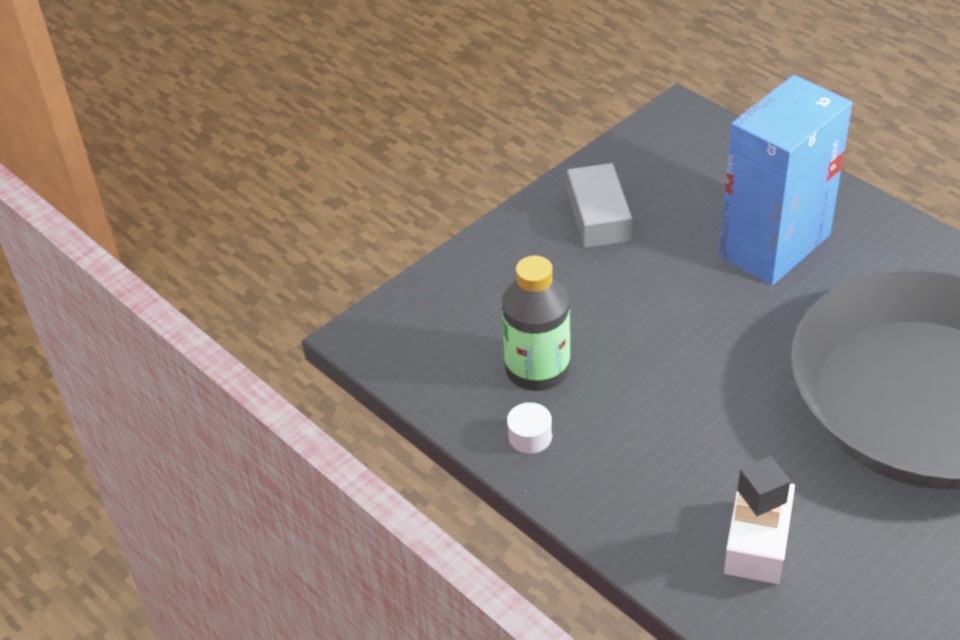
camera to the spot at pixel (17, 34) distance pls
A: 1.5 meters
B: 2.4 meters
B
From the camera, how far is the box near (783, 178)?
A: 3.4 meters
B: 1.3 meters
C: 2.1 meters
B
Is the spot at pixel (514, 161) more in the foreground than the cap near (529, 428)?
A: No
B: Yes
A
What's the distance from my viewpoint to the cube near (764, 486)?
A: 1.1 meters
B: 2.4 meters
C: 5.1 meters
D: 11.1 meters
A
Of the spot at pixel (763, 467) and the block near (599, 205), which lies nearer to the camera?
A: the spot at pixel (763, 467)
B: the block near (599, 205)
A
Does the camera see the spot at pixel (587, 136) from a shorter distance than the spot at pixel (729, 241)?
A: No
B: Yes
A
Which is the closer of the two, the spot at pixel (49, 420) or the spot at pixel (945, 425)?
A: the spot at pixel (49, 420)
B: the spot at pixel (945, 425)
B
